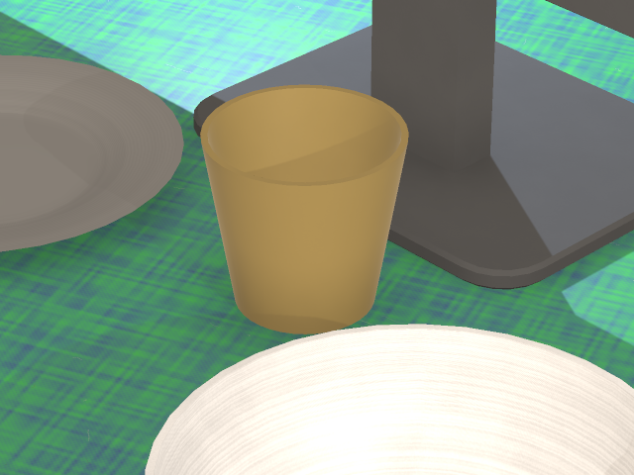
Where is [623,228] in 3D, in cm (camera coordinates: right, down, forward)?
(13.8, -0.4, 112.1)

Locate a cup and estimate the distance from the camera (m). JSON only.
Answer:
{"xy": [304, 229], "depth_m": 1.019}

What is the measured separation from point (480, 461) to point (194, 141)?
12.58 inches

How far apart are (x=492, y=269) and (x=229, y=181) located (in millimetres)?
135

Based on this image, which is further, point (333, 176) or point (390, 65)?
point (390, 65)

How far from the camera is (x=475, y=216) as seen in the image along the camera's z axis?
3.681ft

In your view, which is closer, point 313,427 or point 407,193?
point 313,427

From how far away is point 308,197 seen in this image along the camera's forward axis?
3.308 feet

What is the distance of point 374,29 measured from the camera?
1.159m

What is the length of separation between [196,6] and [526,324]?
344 mm

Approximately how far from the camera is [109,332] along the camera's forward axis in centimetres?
105.9

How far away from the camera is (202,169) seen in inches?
46.37

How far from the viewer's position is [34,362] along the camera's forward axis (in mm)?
1039

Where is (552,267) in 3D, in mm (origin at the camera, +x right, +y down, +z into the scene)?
(104, 13, 1093)

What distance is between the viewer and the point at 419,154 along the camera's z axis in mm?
1168

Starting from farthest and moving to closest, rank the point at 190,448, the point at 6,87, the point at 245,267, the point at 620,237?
the point at 6,87 > the point at 620,237 > the point at 245,267 > the point at 190,448

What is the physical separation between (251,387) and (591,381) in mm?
125

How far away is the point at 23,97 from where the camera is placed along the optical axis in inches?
48.12
